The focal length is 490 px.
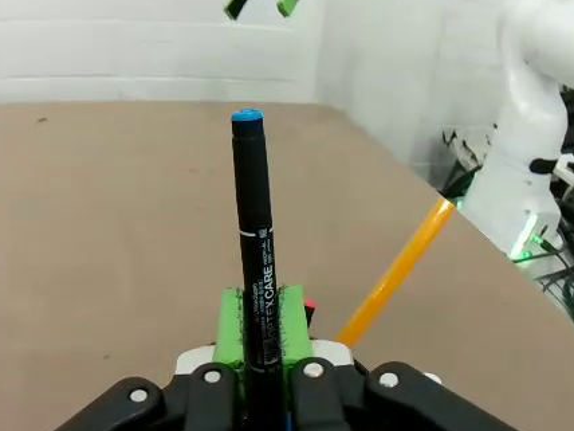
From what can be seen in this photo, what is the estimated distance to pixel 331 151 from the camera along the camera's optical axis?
2.014ft

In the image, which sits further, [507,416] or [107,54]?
[107,54]

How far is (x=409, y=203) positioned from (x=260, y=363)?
0.438 m

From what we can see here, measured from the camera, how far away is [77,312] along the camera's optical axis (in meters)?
0.310

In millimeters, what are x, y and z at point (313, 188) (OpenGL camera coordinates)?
(28, 29, -520)

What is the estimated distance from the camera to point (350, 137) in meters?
0.669

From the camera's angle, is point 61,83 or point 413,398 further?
point 61,83

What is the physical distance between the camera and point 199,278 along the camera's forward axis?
1.202 ft

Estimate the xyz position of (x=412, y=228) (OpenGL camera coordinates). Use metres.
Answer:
(0.128, -0.014, -0.485)

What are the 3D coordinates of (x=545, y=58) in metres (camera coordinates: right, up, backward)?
(0.356, 0.205, -0.575)

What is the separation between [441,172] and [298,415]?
226.0cm

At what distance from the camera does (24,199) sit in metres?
0.407

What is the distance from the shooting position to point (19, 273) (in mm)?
327

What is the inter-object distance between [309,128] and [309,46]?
3.548 ft

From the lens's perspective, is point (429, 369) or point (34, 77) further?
point (34, 77)

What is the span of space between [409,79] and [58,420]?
187.1 centimetres

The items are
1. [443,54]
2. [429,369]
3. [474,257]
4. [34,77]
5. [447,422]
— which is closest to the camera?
[447,422]

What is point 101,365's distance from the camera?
0.277m

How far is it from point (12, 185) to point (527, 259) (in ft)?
2.271

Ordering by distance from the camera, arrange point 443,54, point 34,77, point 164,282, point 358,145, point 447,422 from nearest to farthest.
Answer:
point 447,422 → point 164,282 → point 358,145 → point 34,77 → point 443,54

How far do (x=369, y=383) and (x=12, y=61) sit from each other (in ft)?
5.213

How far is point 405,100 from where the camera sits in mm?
1915

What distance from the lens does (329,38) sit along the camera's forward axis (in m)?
1.652
